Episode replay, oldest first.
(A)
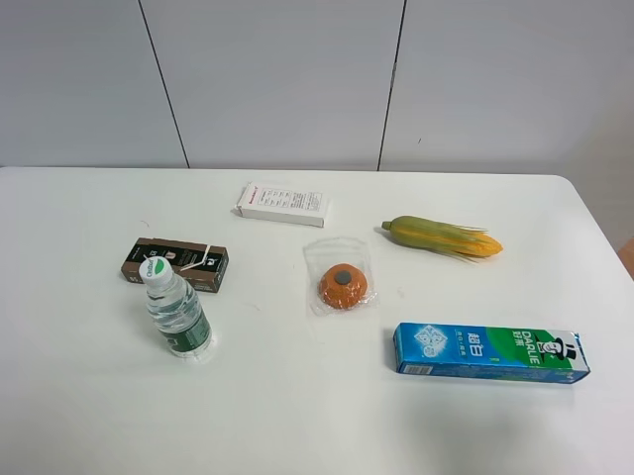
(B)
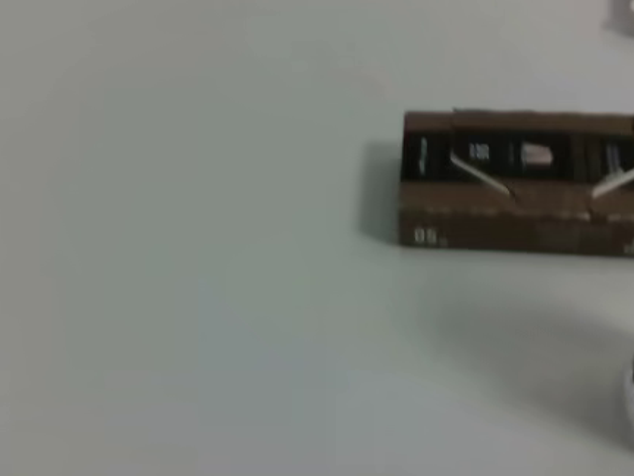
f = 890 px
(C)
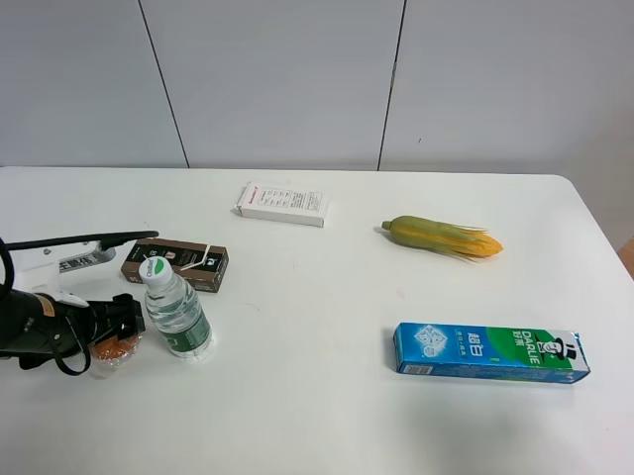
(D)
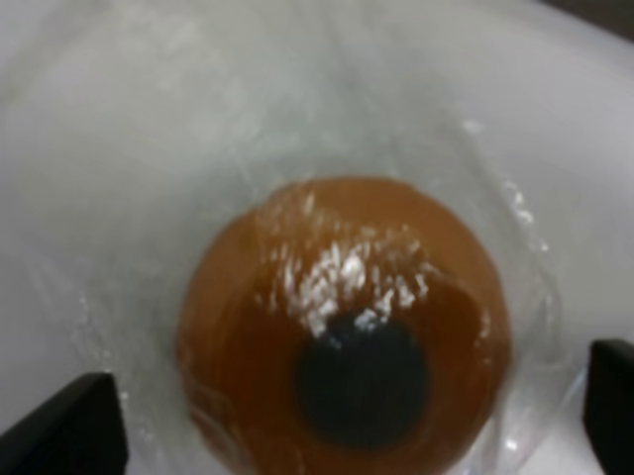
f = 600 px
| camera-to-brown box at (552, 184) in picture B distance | 45.8cm |
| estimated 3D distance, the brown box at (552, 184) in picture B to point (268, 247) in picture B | 15.1cm |
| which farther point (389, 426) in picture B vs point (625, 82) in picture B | point (625, 82) in picture B |
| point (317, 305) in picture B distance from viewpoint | 46.1cm |
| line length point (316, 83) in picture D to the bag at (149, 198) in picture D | 4.9cm |
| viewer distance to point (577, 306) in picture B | 45.2cm |
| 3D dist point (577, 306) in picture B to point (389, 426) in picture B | 11.6cm |
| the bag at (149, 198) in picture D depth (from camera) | 14.1cm |
